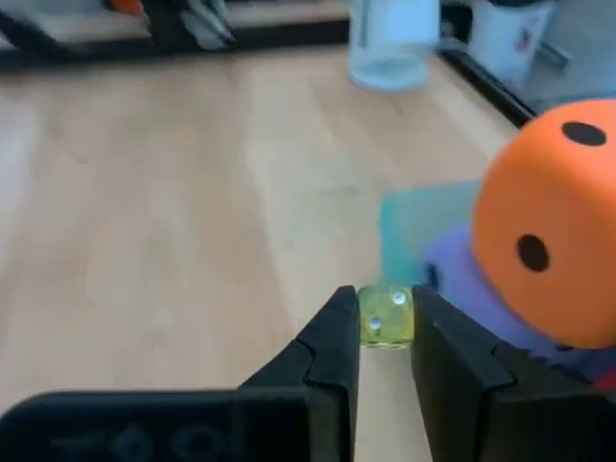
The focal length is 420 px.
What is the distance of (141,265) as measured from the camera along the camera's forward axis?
12.75 inches

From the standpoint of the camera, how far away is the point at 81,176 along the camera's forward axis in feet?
1.314

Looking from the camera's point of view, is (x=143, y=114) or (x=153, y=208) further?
(x=143, y=114)

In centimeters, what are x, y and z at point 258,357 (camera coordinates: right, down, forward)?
(-3.1, 8.1, 26.8)

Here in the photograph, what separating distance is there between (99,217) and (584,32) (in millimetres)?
3580

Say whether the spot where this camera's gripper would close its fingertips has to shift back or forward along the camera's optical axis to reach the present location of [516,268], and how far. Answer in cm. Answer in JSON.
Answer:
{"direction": "forward", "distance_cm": 5.6}

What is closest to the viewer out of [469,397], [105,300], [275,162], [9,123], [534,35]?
[469,397]

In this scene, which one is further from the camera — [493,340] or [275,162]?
[275,162]

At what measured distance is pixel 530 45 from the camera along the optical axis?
6.713 feet

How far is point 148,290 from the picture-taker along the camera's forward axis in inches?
12.11

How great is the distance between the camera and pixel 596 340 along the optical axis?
0.156 m

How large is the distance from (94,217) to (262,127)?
7.45 inches

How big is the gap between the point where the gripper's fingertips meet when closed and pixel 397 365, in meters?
0.171

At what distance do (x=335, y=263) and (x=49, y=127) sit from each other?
35.1cm

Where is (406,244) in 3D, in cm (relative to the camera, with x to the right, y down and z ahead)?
(5.9, 0.8, 24.3)

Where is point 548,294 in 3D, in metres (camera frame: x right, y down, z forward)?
(0.095, 0.025, 0.155)

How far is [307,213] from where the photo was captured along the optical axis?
14.14 inches

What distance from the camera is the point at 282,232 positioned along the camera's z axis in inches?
13.54

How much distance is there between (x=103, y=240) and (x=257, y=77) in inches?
11.70

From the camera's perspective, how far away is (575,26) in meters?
2.911

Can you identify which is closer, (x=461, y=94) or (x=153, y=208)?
(x=153, y=208)

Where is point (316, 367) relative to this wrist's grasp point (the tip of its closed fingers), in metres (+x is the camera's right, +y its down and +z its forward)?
(-0.018, 0.002, -0.044)

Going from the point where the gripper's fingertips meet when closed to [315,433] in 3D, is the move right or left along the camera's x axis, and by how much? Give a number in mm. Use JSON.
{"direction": "left", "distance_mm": 19}

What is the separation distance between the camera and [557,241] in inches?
5.65

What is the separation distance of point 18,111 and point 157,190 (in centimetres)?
22.9

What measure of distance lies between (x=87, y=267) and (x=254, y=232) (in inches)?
4.96

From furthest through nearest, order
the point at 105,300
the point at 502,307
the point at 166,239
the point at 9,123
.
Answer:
the point at 9,123 → the point at 166,239 → the point at 105,300 → the point at 502,307
